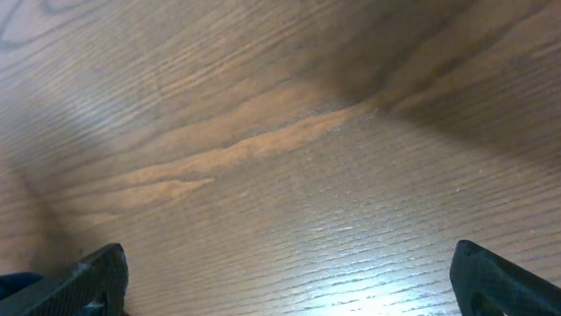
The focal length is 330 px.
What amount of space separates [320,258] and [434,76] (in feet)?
0.44

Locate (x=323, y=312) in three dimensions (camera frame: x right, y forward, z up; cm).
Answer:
(2.8, 21.7, -10.1)

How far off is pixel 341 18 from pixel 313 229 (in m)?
0.14

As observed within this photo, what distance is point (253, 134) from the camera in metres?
0.24

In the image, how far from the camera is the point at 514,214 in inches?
6.93

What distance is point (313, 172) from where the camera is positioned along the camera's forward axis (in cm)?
22.3

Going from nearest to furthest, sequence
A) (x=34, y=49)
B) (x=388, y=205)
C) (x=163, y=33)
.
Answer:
(x=388, y=205), (x=163, y=33), (x=34, y=49)

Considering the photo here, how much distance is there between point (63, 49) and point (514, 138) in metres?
0.39

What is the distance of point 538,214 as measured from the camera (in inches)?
6.77

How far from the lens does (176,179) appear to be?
0.27 meters

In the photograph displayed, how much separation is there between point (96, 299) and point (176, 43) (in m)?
0.23

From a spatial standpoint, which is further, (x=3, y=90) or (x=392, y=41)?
(x=3, y=90)

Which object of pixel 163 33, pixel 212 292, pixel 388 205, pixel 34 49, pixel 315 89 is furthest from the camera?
pixel 34 49

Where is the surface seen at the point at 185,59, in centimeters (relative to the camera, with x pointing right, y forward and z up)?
(-7.7, 26.8, 8.1)

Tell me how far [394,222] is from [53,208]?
32.0 cm

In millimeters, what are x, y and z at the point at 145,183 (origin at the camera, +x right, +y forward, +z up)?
(-114, 281, -21)

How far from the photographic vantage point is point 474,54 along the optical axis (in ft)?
0.61

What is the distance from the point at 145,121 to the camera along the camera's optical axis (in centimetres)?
28.3

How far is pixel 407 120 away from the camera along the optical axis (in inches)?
7.86

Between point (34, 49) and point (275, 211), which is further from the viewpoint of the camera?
point (34, 49)

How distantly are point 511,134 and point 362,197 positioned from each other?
90 millimetres

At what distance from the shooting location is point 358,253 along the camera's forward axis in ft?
0.69

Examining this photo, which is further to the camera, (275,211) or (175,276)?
(175,276)
